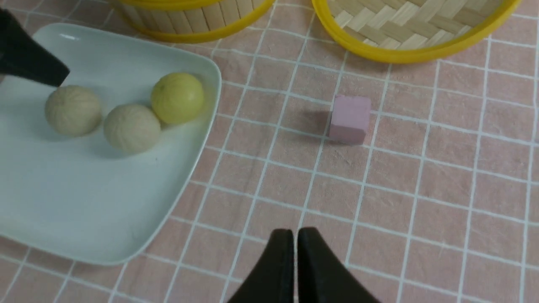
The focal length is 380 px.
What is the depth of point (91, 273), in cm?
35.9
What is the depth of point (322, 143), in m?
0.392
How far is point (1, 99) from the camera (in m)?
0.427
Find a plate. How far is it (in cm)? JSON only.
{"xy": [89, 198], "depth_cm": 37.9}
